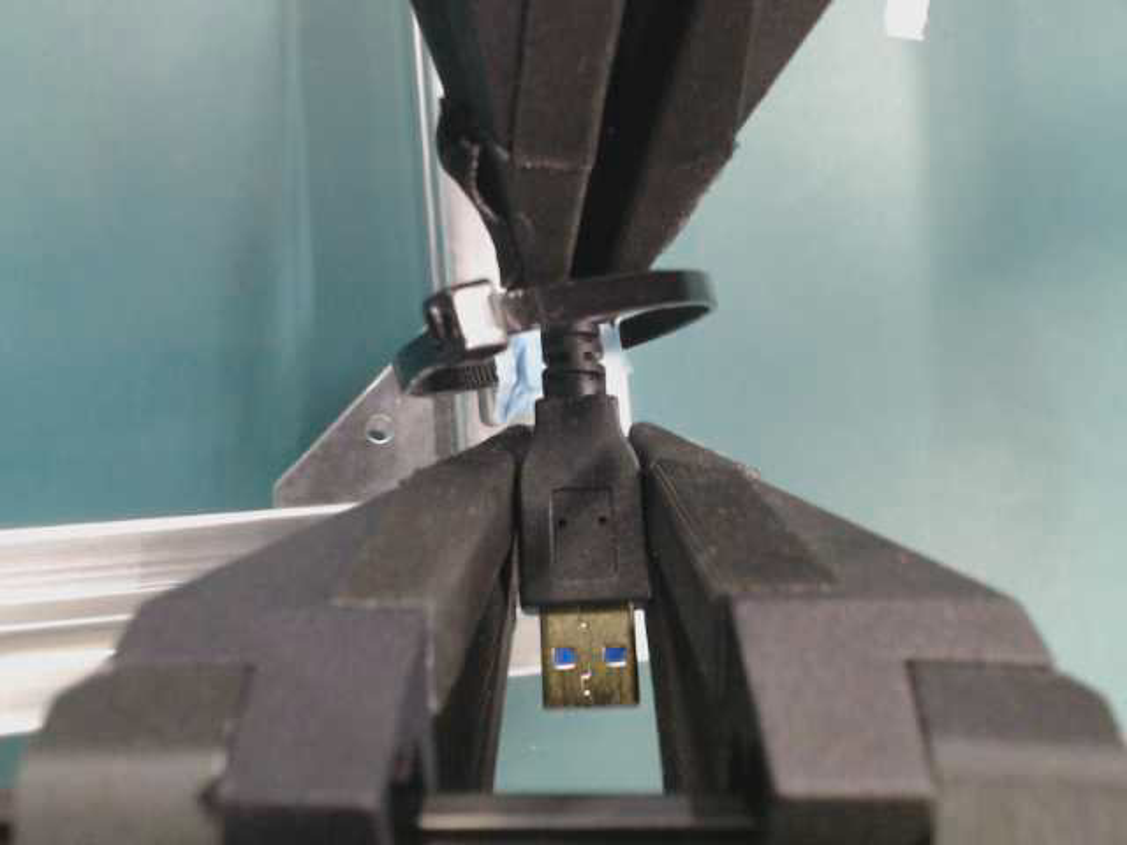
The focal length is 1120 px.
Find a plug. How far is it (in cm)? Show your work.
Position in the image: (589, 655)
Endpoints: (587, 605), (591, 704)
Apparent span = √((591 - 587)² + (704 - 605)²) = 99 px
Physical span ≈ 1.0 cm
Distance from the camera = focal length · physical span / apparent span = 1120 · 1.0 / 99 = 11.3 cm
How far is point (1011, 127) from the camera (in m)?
0.25
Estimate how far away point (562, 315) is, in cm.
12.2
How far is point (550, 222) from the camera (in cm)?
12.2
